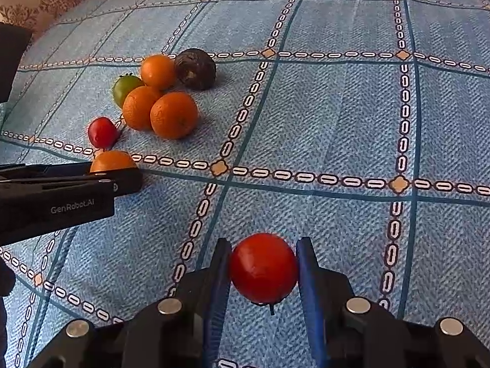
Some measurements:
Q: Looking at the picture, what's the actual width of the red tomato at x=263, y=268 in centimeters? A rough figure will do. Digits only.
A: 3
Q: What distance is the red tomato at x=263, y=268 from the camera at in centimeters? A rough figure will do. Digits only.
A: 11
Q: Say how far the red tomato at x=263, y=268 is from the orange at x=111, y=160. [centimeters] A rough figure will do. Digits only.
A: 16
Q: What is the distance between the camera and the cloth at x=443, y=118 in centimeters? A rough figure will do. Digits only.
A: 21
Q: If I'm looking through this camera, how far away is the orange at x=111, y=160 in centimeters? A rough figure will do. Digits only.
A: 21
